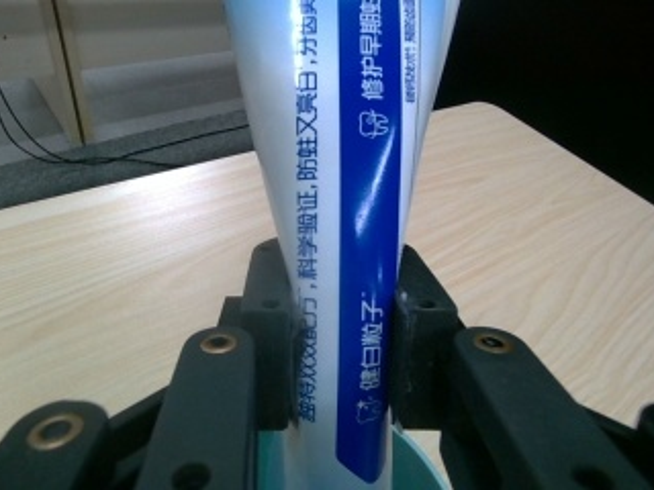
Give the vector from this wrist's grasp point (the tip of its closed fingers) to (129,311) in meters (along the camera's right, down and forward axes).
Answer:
(-0.118, 0.032, 0.143)

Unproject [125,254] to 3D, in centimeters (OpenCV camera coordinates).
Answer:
(-13.5, 0.6, 28.6)

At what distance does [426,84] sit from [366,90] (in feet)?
0.041

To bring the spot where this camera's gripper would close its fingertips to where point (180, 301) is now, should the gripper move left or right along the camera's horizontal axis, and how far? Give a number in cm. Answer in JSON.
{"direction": "left", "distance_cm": 9.1}

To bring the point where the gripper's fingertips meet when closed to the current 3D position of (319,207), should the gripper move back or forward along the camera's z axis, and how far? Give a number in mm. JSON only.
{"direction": "back", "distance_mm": 35}

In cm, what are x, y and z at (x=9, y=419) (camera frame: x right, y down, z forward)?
(-15.4, 8.5, 20.1)

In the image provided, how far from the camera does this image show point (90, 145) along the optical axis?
1.380 metres

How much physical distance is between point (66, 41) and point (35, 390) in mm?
1261

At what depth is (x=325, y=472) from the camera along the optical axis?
0.085 meters

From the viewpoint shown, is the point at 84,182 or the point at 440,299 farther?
the point at 84,182

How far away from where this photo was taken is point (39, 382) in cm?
21.6

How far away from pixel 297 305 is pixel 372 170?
28 millimetres

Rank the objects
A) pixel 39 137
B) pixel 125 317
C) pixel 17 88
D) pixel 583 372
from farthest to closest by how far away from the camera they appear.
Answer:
pixel 17 88 → pixel 39 137 → pixel 583 372 → pixel 125 317

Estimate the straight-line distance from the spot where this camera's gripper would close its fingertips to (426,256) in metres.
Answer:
0.246

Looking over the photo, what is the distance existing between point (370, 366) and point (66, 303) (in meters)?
0.234

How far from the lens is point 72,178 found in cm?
126.0

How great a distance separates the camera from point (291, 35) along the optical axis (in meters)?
0.075

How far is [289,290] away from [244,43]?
46 mm

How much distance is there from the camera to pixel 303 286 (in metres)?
0.082

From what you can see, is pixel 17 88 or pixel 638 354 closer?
pixel 638 354

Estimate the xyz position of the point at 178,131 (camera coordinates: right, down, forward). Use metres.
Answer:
(-0.530, -0.405, 1.541)

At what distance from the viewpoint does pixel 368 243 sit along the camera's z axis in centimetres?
8.1

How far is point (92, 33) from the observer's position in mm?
1184

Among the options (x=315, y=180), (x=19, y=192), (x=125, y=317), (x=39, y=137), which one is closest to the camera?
(x=315, y=180)

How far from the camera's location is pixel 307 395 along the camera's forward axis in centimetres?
8.3

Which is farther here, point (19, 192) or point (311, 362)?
point (19, 192)

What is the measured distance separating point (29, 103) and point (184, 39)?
1.979 feet
